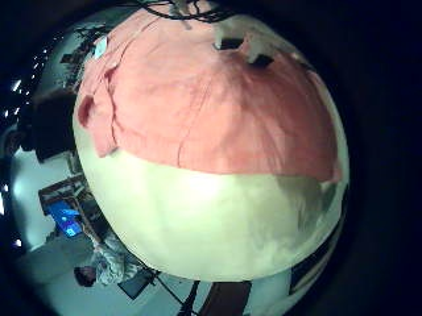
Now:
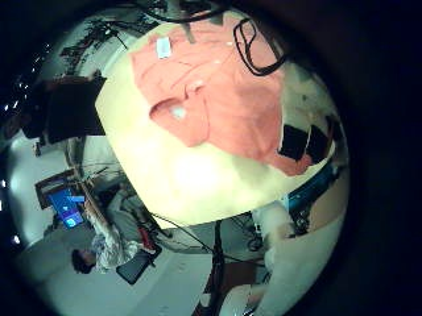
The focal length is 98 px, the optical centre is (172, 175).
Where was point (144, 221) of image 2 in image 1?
hidden
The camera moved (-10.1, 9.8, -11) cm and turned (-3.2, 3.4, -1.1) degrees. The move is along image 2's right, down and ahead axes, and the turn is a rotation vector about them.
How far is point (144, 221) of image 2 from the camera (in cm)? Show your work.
In image 1: hidden, so can't triangulate
Depth by eye ≈ 171.4 cm
